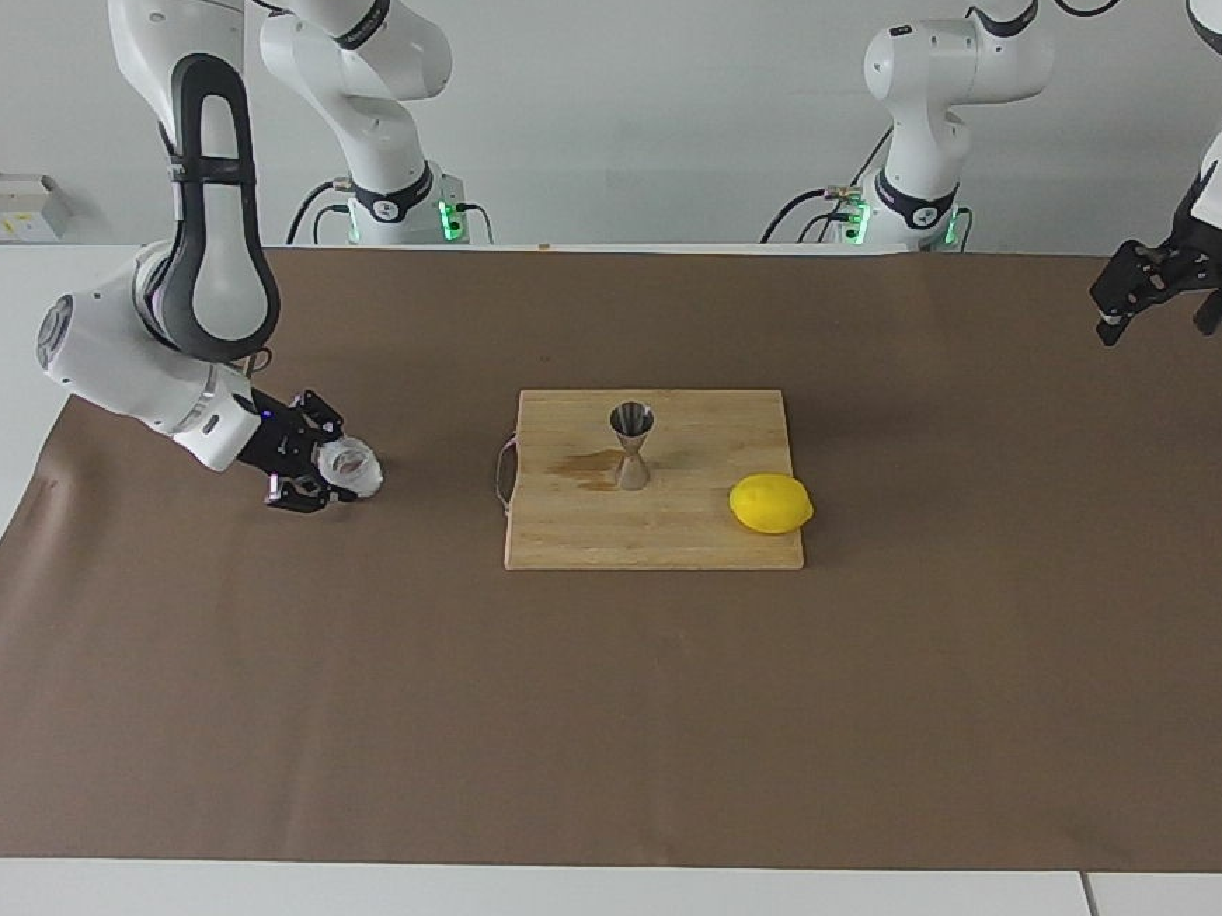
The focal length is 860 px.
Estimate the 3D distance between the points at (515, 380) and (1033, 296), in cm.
72.6
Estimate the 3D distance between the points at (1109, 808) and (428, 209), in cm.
115.5
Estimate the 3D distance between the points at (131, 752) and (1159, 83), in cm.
206.3
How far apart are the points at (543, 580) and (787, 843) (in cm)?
35.6
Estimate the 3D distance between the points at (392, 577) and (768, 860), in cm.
47.9
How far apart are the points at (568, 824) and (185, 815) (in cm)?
35.7
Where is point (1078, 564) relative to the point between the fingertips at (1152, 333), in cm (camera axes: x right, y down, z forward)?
4.3, 24.0, 21.2
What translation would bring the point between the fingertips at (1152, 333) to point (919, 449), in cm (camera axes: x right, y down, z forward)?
-10.5, 11.5, 30.2
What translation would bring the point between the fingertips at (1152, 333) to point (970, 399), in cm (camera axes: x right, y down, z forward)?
-2.6, 5.3, 34.6
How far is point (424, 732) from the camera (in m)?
0.850
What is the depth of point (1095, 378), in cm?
111.8
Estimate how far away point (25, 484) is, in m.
1.006
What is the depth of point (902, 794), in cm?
82.2
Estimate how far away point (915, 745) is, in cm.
84.8
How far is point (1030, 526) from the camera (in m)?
0.989
